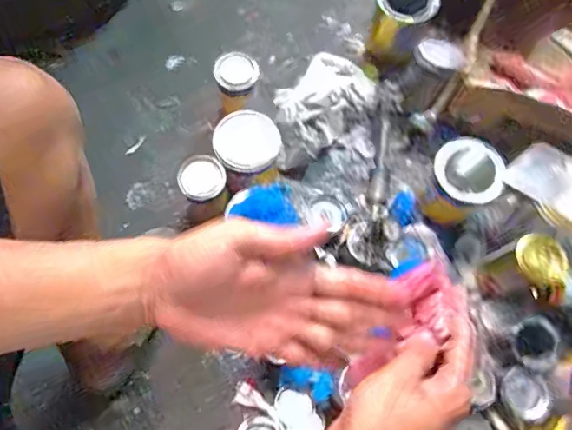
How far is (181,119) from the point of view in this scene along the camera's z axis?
93.6 centimetres

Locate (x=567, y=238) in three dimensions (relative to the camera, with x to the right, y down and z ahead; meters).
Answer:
(0.416, 0.035, 0.764)

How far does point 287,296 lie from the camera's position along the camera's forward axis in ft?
1.148

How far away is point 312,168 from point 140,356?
0.439 meters

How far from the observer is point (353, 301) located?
0.353 meters

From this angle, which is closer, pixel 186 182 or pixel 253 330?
pixel 253 330

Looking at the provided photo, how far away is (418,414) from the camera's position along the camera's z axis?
34.7 cm

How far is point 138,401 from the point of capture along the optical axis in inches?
30.19

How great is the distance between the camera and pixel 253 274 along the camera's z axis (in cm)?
33.7

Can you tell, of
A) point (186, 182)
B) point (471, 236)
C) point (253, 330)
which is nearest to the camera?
point (253, 330)

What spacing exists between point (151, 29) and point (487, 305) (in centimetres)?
81.6

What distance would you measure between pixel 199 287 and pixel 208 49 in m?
0.768

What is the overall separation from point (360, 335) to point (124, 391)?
0.541 m

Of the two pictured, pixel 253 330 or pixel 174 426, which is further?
pixel 174 426

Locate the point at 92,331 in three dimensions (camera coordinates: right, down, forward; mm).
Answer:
(-138, 83, 347)

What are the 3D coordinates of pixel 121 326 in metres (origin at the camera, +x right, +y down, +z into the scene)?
(-0.118, 0.080, 0.350)

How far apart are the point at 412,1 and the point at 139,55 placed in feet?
1.728

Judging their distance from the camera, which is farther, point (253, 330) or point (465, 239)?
point (465, 239)

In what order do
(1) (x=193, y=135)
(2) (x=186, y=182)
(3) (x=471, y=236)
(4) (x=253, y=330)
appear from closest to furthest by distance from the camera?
1. (4) (x=253, y=330)
2. (2) (x=186, y=182)
3. (3) (x=471, y=236)
4. (1) (x=193, y=135)

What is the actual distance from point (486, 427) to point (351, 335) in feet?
1.599

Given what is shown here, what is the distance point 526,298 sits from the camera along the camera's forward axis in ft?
2.678

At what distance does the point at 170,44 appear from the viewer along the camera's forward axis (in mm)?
985

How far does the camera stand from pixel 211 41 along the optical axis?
0.999 m
